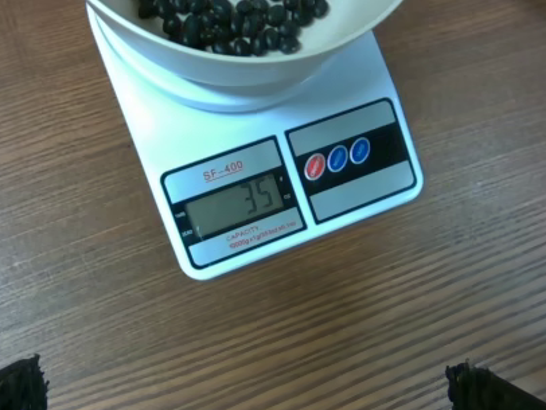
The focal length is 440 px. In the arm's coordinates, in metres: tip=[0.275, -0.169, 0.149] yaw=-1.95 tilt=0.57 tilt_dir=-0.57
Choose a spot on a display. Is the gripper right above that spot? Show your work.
Display: pixel (244, 202)
Going straight down, the gripper lands at: (222, 317)
Gap right in the image ≈ 0.010 m
Gap up in the image ≈ 0.064 m
Image right, in the arm's axes = (cos(yaw), sin(yaw)) = (cos(-1.95), sin(-1.95)) = (-0.370, -0.929)
Image up, in the arm's axes = (-sin(yaw), cos(yaw)) = (0.929, -0.370)
Move = gap right × image right + gap up × image up = 0.010 × (-0.370, -0.929) + 0.064 × (0.929, -0.370) = (0.056, -0.033) m
Goal = tip + move = (0.275, -0.169) + (0.056, -0.033) = (0.331, -0.202) m
Length of the move = √(0.056² + (-0.033)²) = 0.065 m
Lined up (within 0.02 m)? 0.065 ≥ 0.02, so no
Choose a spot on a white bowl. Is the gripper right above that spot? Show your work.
White bowl: pixel (195, 67)
Going straight down, the gripper lands at: (222, 317)
Gap right in the image ≈ -0.016 m
Gap up in the image ≈ 0.108 m
Image right, in the arm's axes = (cos(yaw), sin(yaw)) = (cos(-1.95), sin(-1.95)) = (-0.370, -0.929)
Image up, in the arm's axes = (-sin(yaw), cos(yaw)) = (0.929, -0.370)
Move = gap right × image right + gap up × image up = -0.016 × (-0.370, -0.929) + 0.108 × (0.929, -0.370) = (0.106, -0.025) m
Goal = tip + move = (0.275, -0.169) + (0.106, -0.025) = (0.381, -0.194) m
Length of the move = √(0.106² + (-0.025)²) = 0.109 m
Lined up (within 0.02 m)? 0.109 ≥ 0.02, so no
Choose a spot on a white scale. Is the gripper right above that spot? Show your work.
White scale: pixel (276, 164)
Going straight down, the gripper lands at: (222, 317)
Gap right in the image ≈ 0.027 m
Gap up in the image ≈ 0.086 m
Image right, in the arm's axes = (cos(yaw), sin(yaw)) = (cos(-1.95), sin(-1.95)) = (-0.370, -0.929)
Image up, in the arm's axes = (-sin(yaw), cos(yaw)) = (0.929, -0.370)
Move = gap right × image right + gap up × image up = 0.027 × (-0.370, -0.929) + 0.086 × (0.929, -0.370) = (0.070, -0.057) m
Goal = tip + move = (0.275, -0.169) + (0.070, -0.057) = (0.345, -0.226) m
Length of the move = √(0.070² + (-0.057)²) = 0.090 m
Lined up (within 0.02 m)? 0.090 ≥ 0.02, so no
